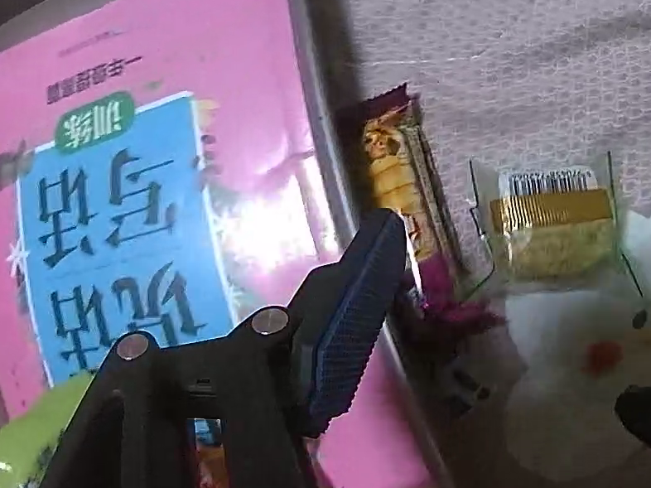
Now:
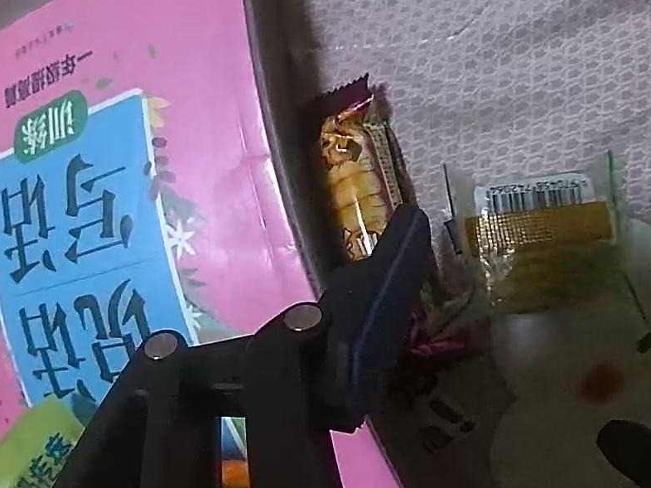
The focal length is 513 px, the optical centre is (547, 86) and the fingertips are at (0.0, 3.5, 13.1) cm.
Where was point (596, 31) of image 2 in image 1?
[597, 53]
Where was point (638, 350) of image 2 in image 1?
[634, 325]
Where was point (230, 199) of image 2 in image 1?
[276, 189]
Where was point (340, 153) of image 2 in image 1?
[381, 149]
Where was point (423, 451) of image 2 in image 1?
[445, 417]
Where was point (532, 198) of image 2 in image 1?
[547, 184]
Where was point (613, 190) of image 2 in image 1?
[612, 183]
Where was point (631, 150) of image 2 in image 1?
[626, 151]
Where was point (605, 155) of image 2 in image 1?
[605, 154]
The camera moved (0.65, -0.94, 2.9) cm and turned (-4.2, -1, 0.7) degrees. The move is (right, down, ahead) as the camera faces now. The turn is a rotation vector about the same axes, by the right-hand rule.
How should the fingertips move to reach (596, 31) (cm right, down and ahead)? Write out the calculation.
Match in image 1: (597, 53)
Lens distortion: small
With the camera's turn undone = (597, 53) rotated by (4.2, 1, -0.7) degrees = (606, 14)
Shift in y = 14 - 31 = -17 px
Pixels from centre = 14 - 86 = -72 px
Depth = (focal length * move down - pixels from centre * move ahead) / shift = (513 * (-0.94) - (-72) * 2.9) / (-17) = (-482.22 - (-208.8)) / (-17) = -273.42 / (-17) = 16.1 cm
Right of the camera = (x - centre x) * depth / focal length = (596 - 547) * 16.1 / 513 = 1.5 cm
Down from the camera = (y - centre y) * depth / focal length = (31 - 86) * 16.1 / 513 = -1.7 cm
Offset = (right, down, depth) - fingertips = (1.5, -1.7, 16.1) - (0.0, 3.5, 13.1) = (1.5, -5.2, 3.0) cm
Is that point where the fingertips would close? no
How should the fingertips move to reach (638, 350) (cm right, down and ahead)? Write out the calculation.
Match in image 1: (634, 325)
Lens distortion: too large to triangulate
Estimated depth ≈ 13.9 cm
Right of the camera ≈ 2.8 cm
Down from the camera ≈ 8.0 cm
Offset = (right, down, depth) - fingertips = (2.8, 8.0, 13.9) - (0.0, 3.5, 13.1) = (2.8, 4.5, 0.8) cm
Is that point where the fingertips would close? no
